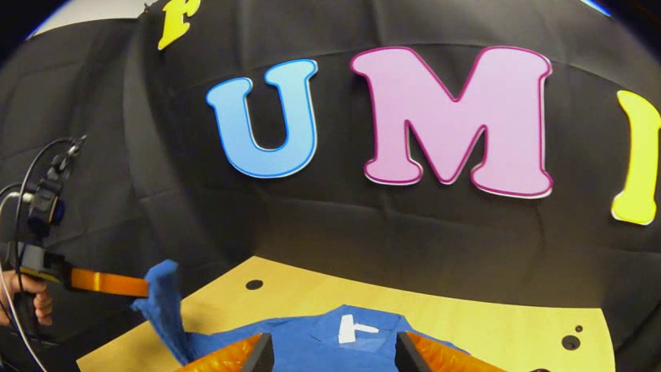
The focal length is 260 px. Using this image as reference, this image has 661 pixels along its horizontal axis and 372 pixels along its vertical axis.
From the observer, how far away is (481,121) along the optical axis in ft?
1.258

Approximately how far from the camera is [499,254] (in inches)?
17.70

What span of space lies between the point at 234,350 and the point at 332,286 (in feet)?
1.978

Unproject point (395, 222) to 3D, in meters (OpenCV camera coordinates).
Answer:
(0.144, 0.090, 0.551)

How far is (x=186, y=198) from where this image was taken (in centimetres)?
86.8

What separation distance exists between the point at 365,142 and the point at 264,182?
31.1cm

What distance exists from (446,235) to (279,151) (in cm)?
44.6

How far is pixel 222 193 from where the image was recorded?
2.548ft

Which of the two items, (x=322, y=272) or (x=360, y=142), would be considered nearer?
(x=360, y=142)

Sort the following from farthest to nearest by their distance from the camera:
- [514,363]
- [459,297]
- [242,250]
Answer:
[242,250] → [459,297] → [514,363]

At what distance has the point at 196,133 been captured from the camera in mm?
724

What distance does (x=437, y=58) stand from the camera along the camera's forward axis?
0.389m

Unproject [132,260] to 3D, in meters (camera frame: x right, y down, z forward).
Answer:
(-0.751, 0.280, 0.721)

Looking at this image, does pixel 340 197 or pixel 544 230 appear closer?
pixel 544 230

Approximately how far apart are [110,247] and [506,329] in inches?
49.31

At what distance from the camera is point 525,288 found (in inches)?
17.18

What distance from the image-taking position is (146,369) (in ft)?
1.084

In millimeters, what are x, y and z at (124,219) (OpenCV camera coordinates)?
(-753, 100, 714)

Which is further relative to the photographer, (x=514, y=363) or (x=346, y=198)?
(x=346, y=198)

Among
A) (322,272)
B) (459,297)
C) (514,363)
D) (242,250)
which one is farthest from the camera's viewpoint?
(242,250)

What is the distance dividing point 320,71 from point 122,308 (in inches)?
46.40

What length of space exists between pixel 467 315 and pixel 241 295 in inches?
23.87

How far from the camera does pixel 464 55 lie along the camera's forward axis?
0.362 metres
